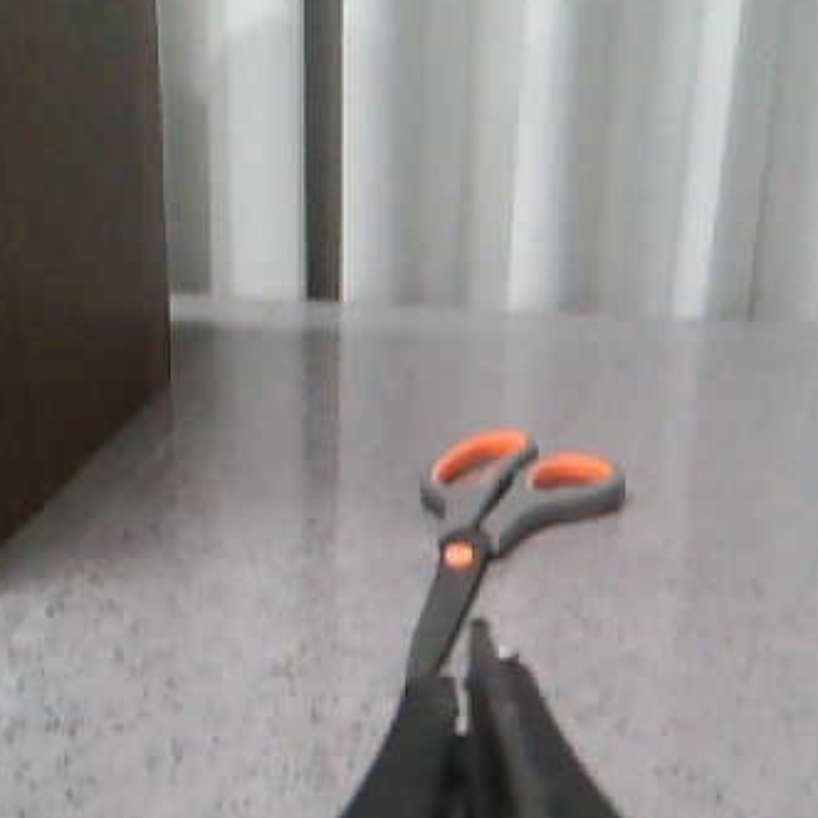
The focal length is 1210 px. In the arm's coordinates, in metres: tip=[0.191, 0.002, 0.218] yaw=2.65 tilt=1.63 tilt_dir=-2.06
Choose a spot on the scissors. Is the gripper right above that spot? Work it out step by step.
Scissors: at (500, 512)
Where the gripper would land: below the image
Error right in the image ≈ 0.012 m
Error up in the image ≈ 0.319 m
Image right, in the arm's axes = (cos(yaw), sin(yaw)) = (cos(2.65), sin(2.65)) = (-0.882, 0.472)
Image up, in the arm's axes = (-sin(yaw), cos(yaw)) = (-0.472, -0.882)
Move = error right × image right + error up × image up = 0.012 × (-0.882, 0.472) + 0.319 × (-0.472, -0.882) = (-0.161, -0.276) m
Goal = tip + move = (0.191, 0.002) + (-0.161, -0.276) = (0.030, -0.274) m
Length of the move = √((-0.161)² + (-0.276)²) = 0.320 m
Lined up (within 0.02 m)? 0.320 ≥ 0.02, so no
